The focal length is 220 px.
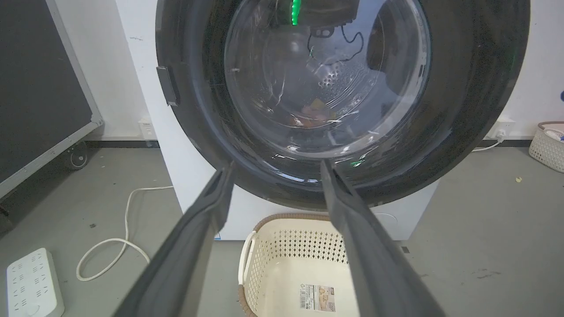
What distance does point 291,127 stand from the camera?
440mm

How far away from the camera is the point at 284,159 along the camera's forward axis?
0.43 m

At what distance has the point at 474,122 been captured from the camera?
1.047 feet

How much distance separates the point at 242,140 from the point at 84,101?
38.00 inches

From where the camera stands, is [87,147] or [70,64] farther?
[87,147]

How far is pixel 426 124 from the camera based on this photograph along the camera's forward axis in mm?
358

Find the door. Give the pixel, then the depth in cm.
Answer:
(475, 109), 31.6 cm

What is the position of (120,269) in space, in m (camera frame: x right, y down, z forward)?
(-0.433, 0.312, 0.564)

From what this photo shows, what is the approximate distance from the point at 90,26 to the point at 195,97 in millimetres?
842

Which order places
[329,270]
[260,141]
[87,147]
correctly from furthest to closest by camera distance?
[87,147] → [329,270] → [260,141]

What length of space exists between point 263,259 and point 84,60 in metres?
1.07

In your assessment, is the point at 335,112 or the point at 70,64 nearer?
the point at 335,112

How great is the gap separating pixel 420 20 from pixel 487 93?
145mm

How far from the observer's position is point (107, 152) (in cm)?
106.8

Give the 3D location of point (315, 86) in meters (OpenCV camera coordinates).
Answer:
(0.066, -0.127, 0.402)

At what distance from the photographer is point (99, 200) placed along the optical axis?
0.79 meters

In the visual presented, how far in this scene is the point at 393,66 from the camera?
1.181 ft

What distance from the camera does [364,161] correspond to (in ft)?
1.35
